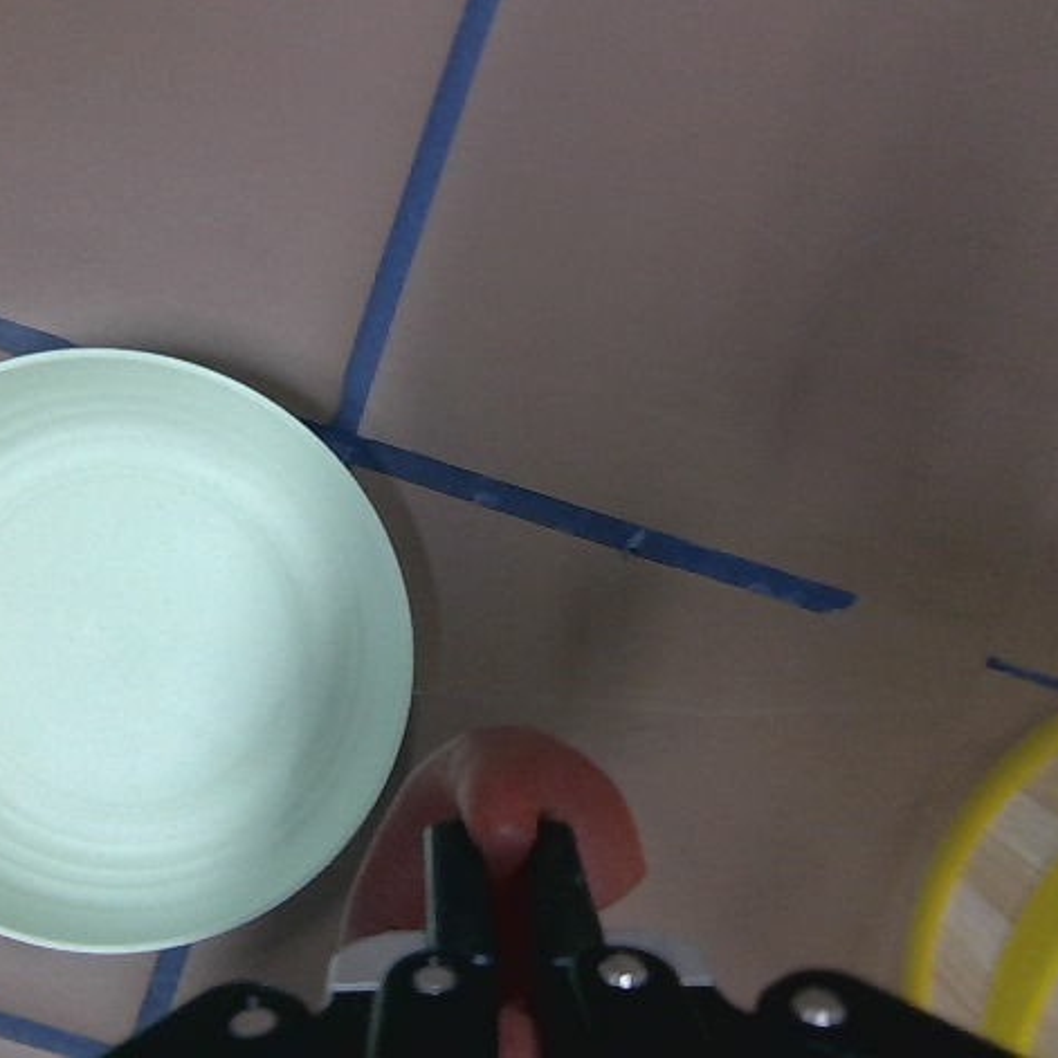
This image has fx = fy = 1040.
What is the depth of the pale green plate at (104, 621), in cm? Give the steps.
Physical size ≈ 20.9 cm
Edge pixels: (102, 351), (102, 951)
Size in the image = 951 − 351 = 600 px
Distance = focal length × physical size ÷ size in the image = 1040 × 20.9 ÷ 600 = 36.2 cm
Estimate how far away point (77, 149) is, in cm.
36.3
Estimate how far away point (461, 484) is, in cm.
37.6
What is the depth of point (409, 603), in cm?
38.2
